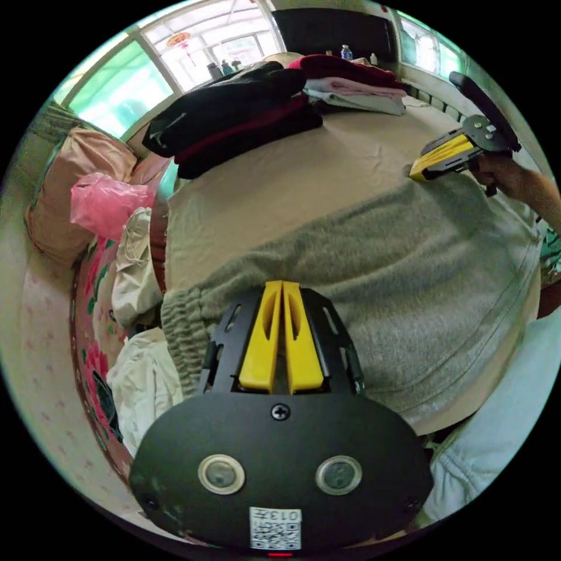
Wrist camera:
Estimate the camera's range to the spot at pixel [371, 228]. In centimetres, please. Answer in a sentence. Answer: The distance from the camera to the spot at pixel [371, 228] is 22.3 centimetres.
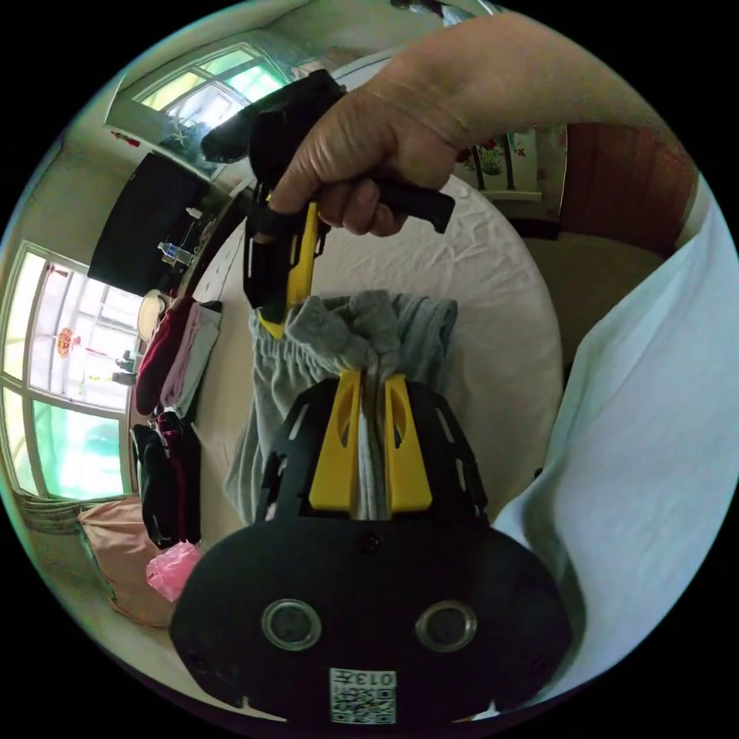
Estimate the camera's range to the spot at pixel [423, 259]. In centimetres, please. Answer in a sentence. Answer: The distance from the camera to the spot at pixel [423, 259] is 32.4 centimetres.
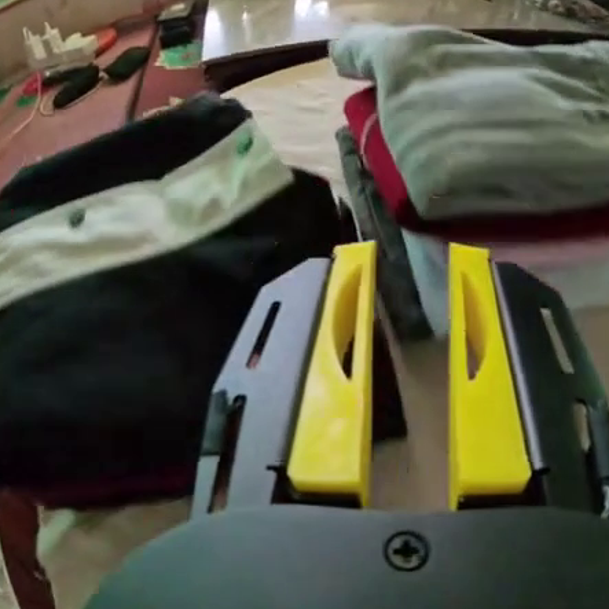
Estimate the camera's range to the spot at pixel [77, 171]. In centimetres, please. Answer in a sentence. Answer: The distance from the camera to the spot at pixel [77, 171] is 37.8 centimetres.
